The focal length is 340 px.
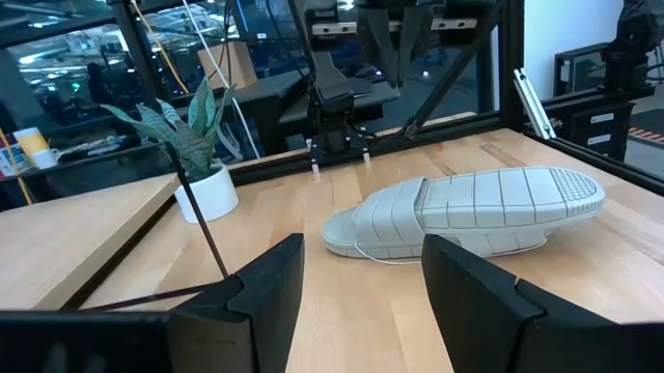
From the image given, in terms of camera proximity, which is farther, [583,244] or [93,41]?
[93,41]

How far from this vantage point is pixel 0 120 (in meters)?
2.39

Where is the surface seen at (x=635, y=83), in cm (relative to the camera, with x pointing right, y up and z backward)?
(59.9, 21.3, -66.3)

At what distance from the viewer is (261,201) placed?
0.62 meters

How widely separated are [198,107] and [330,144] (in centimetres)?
26.3

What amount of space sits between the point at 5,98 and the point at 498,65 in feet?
10.59

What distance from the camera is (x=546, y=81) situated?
323.4 cm

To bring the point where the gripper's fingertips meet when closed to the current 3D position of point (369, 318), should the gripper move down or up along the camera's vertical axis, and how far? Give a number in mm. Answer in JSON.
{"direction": "down", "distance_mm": 100}

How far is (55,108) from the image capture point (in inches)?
96.55

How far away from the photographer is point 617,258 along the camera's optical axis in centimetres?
31.0

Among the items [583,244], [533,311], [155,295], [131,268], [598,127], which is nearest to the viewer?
[533,311]

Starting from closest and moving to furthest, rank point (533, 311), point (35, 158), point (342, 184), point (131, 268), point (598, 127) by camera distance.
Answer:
point (533, 311) < point (131, 268) < point (342, 184) < point (598, 127) < point (35, 158)

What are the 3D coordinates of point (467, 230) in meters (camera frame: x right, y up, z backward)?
(0.130, -0.040, -0.330)

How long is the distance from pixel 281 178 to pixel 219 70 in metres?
0.51

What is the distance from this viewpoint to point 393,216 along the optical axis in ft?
1.17

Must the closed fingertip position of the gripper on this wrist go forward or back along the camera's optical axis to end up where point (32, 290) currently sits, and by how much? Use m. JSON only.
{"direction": "forward", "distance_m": 0.073}

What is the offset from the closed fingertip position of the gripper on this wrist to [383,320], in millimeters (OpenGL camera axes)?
(34, -99, -194)

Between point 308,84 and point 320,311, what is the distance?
45.7 cm

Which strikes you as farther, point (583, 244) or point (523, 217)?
point (583, 244)

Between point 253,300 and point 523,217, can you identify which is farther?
point 523,217

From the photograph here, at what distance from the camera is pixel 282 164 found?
73.5 centimetres

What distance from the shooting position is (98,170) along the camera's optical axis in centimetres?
190.5

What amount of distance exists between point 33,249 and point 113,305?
21.3cm

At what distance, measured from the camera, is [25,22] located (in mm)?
2325

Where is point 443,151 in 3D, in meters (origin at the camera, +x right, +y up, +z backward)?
(0.209, 0.074, -0.648)

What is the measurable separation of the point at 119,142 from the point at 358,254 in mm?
1976

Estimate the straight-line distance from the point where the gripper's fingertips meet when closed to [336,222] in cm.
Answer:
31.6
